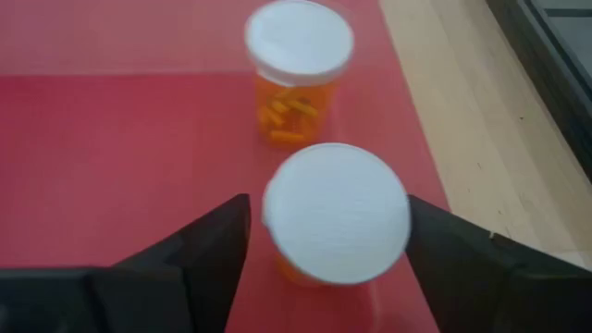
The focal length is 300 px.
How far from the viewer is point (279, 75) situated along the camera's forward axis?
0.421 feet

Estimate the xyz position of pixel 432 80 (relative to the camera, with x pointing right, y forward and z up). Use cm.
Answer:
(9.9, 21.3, 6.2)

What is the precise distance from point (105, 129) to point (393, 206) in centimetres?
16.6

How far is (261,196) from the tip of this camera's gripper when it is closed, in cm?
6.1

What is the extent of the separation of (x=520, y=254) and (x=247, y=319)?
0.373 ft

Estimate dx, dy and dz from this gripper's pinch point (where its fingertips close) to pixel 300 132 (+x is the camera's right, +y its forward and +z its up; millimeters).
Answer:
(-9, 58, 37)

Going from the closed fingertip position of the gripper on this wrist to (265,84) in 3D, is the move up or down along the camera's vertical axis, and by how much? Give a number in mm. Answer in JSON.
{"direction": "up", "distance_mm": 57}

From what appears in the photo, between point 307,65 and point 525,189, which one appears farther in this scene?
point 525,189

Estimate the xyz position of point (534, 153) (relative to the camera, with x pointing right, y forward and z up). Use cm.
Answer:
(15.6, 19.2, 0.8)

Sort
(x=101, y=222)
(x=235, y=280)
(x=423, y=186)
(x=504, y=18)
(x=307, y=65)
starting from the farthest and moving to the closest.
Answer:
(x=504, y=18), (x=423, y=186), (x=101, y=222), (x=307, y=65), (x=235, y=280)

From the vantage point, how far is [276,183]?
0.314 ft

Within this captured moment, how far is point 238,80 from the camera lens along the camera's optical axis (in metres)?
0.196

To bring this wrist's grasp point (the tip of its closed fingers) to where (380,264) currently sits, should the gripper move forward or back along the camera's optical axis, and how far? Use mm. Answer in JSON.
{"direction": "back", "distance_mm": 22}

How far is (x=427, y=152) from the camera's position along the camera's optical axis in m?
0.184

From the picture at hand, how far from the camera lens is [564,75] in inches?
8.01

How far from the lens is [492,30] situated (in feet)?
0.803

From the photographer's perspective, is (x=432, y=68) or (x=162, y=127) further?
(x=432, y=68)

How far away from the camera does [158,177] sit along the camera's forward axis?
0.161 meters

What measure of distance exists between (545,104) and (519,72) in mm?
32

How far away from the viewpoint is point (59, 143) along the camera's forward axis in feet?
0.542

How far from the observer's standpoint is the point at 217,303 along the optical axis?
75 millimetres

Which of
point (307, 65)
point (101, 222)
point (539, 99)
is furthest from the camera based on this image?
point (539, 99)

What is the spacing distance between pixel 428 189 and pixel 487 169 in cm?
4.5

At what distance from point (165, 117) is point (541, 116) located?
25.5 cm

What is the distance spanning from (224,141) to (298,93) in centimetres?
6.0

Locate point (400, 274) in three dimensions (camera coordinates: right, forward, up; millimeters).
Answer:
(53, 149, -55)

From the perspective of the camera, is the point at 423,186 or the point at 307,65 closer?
the point at 307,65
